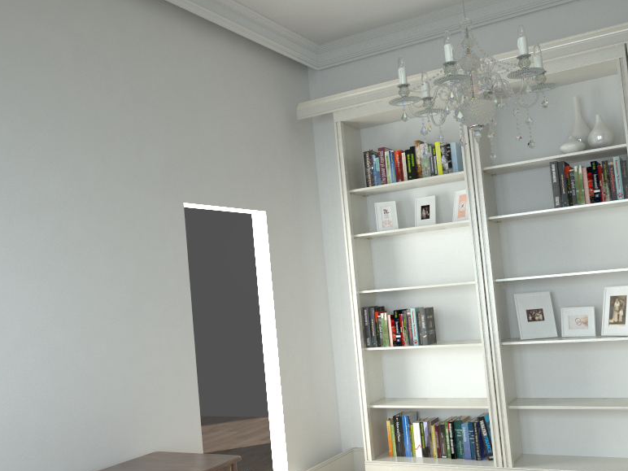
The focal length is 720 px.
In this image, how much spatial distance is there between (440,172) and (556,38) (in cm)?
115

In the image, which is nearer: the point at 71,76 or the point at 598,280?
the point at 71,76

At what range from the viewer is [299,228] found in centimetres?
542

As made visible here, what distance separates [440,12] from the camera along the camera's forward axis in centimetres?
525

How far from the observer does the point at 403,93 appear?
2799 millimetres

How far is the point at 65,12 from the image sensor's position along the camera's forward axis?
359 cm

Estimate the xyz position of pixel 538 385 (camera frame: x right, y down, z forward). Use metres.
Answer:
(1.50, 1.01, 4.91)

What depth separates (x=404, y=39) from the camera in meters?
5.40

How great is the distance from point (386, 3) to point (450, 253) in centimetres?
180

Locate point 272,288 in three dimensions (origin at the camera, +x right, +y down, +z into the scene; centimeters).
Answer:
(-29, 37, 499)

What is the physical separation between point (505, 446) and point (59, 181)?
3160 millimetres

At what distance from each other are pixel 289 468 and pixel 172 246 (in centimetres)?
184

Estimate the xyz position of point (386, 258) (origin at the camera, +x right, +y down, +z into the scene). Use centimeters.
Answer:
(55, 17, 547)

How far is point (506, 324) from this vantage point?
16.2 ft

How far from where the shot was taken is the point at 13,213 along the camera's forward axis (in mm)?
3164

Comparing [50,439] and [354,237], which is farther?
[354,237]

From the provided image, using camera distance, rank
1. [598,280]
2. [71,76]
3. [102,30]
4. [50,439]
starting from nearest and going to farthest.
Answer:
[50,439] → [71,76] → [102,30] → [598,280]

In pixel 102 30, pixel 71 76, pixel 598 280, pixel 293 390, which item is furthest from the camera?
pixel 293 390

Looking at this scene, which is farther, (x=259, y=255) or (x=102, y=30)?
(x=259, y=255)

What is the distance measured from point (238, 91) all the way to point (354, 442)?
2782mm

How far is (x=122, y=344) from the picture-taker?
12.0ft

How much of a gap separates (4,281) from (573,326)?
3430 mm

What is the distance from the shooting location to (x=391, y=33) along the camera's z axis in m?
5.47
